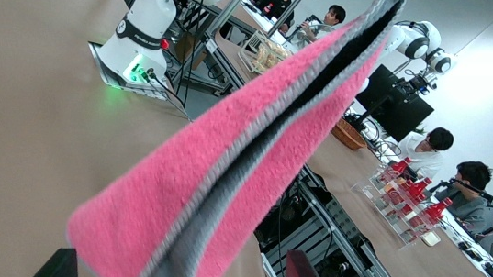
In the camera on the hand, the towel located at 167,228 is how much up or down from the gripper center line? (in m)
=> up: 0.011 meters
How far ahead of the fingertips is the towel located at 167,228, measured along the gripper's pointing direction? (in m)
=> 0.007 meters
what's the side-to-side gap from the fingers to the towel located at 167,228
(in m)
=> left: 0.008 meters
